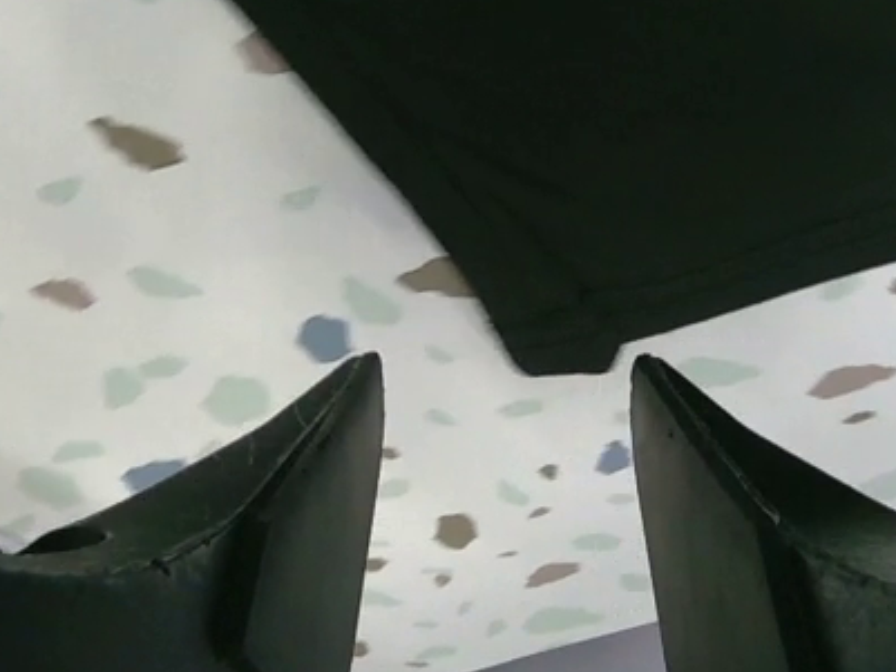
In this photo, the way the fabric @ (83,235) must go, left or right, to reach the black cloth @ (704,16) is right.
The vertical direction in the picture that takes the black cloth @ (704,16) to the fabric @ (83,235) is down.
